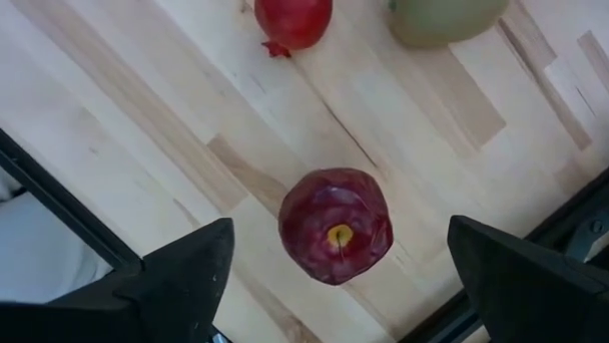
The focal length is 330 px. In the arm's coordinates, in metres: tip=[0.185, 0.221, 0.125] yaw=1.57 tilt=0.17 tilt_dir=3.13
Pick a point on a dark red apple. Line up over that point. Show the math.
Dark red apple: at (336, 225)
Going straight down, the gripper lands at: (338, 191)
Gap right in the picture ≈ -0.001 m
Gap up in the picture ≈ -0.017 m
Picture right, in the arm's axes = (cos(yaw), sin(yaw)) = (cos(1.57), sin(1.57)) = (0.001, 1.000)
Picture up, in the arm's axes = (-sin(yaw), cos(yaw)) = (-1.000, 0.001)
Move = gap right × picture right + gap up × picture up = -0.001 × (0.001, 1.000) + (-0.017) × (-1.000, 0.001) = (0.017, -0.001) m
Goal = tip + move = (0.185, 0.221) + (0.017, -0.001) = (0.202, 0.220) m
Distance to move = √(0.017² + (-0.001)²) = 0.017 m
Lined up before the move (within 0.02 m)? 0.017 < 0.02, so yes
